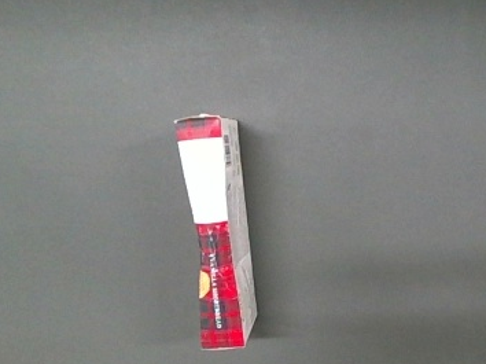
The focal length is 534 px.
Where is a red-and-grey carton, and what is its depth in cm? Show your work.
Position in the image: (217, 232)
Edges: (204, 114), (231, 347)
Size in pixels = √((231 − 204)² + (347 − 114)²) = 235 px
True size ≈ 21.8 cm
Depth = focal length × true size / size in pixels = 534 × 21.8 / 235 = 49.5 cm
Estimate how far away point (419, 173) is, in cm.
52.3
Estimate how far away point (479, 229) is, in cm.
53.4
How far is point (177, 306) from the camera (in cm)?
55.2
